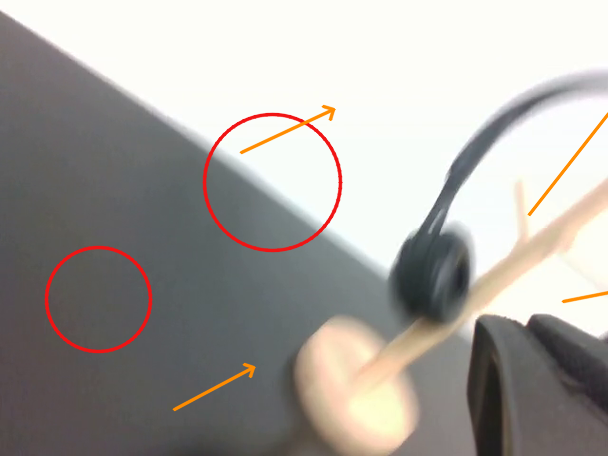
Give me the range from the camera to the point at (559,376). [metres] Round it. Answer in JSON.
{"estimate_m": 0.09}
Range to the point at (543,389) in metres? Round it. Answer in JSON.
{"estimate_m": 0.08}
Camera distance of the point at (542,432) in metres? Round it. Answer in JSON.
{"estimate_m": 0.07}
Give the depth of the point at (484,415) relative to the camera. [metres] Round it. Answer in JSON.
{"estimate_m": 0.11}
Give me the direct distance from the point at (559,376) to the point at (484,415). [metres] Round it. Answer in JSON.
{"estimate_m": 0.02}
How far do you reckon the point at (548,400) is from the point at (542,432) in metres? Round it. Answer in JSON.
{"estimate_m": 0.01}
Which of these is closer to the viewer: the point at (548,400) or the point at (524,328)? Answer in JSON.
{"estimate": "point at (548,400)"}
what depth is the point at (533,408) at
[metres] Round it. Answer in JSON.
{"estimate_m": 0.08}
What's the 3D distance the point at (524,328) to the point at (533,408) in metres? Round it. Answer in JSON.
{"estimate_m": 0.03}
